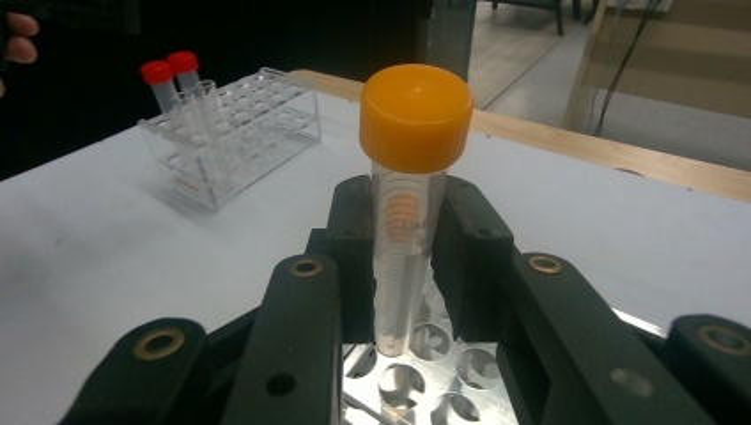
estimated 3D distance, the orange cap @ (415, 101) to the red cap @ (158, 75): 303 millimeters
